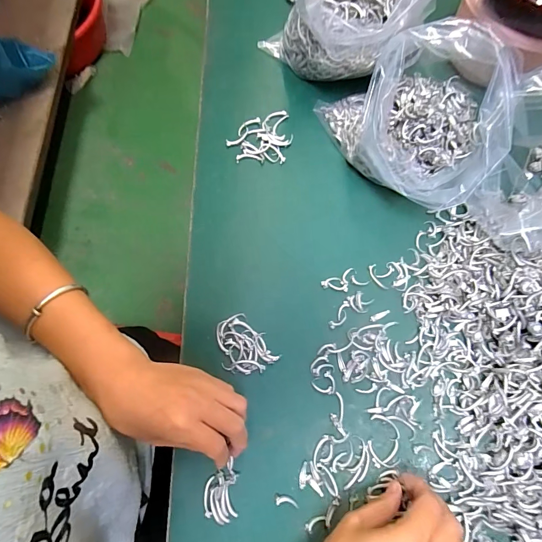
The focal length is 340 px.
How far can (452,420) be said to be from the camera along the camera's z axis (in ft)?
1.048

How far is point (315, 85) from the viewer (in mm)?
407

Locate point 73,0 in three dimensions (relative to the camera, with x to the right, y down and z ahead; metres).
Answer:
(-0.631, -0.865, 1.093)

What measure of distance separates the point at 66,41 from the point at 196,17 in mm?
530

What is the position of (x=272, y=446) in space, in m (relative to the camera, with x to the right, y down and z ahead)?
(0.001, 0.157, 0.306)

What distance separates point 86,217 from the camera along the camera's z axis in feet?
3.694

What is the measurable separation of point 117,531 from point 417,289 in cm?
36.7

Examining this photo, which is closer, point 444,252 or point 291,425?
point 291,425

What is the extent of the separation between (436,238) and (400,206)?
52mm

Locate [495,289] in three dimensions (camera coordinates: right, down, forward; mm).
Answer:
(215, 17, 328)

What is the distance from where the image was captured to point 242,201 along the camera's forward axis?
36.9 cm

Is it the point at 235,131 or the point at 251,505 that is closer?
the point at 251,505

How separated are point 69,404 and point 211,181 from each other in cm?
24.5

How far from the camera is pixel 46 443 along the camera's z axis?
18.8cm

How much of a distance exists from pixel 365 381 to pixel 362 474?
0.079 metres

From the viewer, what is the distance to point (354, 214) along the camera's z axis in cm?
37.3

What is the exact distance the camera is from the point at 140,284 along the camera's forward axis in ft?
3.562

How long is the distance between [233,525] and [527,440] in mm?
269

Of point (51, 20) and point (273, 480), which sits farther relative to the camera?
point (51, 20)

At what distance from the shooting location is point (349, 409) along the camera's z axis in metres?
0.319

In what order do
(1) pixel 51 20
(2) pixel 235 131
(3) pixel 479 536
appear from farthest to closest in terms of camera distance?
(1) pixel 51 20 > (2) pixel 235 131 > (3) pixel 479 536

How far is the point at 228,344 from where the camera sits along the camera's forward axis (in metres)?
0.325

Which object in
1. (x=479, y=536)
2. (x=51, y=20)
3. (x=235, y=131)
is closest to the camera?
(x=479, y=536)
